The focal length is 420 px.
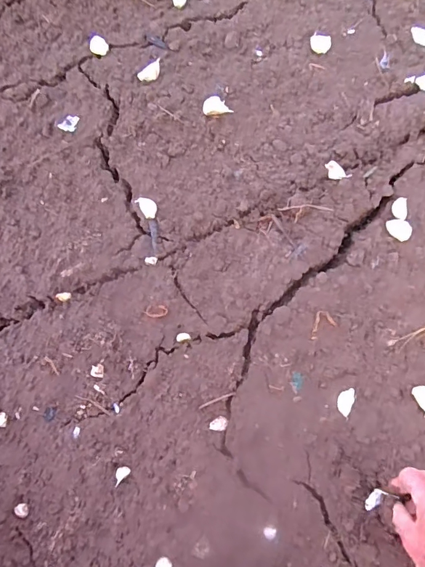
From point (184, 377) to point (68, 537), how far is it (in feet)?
0.709

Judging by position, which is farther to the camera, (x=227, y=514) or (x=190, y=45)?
(x=190, y=45)

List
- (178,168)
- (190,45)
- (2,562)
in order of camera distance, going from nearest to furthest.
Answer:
(2,562)
(178,168)
(190,45)

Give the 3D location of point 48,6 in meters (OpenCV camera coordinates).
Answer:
(-0.273, -0.462, 0.703)

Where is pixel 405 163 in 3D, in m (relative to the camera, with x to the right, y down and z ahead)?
(0.277, -0.172, 0.603)

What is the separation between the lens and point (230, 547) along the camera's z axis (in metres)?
0.466

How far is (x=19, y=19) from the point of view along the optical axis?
0.698m

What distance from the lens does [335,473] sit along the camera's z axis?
493 mm

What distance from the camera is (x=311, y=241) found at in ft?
1.834

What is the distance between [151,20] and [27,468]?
70.0 cm

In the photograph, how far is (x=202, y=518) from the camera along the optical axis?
47.5 centimetres

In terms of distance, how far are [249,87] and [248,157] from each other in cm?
12.8

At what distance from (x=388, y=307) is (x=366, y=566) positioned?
0.297m

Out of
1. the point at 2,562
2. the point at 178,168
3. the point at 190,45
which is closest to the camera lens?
the point at 2,562

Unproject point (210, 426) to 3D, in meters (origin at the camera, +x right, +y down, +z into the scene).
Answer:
(-0.002, 0.172, 0.508)

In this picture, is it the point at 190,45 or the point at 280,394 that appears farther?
the point at 190,45

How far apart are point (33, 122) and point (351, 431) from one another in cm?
62.6

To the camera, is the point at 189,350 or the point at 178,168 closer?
the point at 189,350

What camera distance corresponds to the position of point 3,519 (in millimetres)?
484

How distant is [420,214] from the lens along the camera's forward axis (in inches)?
23.00

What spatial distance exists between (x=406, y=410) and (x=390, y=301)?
0.451 feet

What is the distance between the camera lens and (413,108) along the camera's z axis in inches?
24.40

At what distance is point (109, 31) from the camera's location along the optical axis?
70.0 centimetres
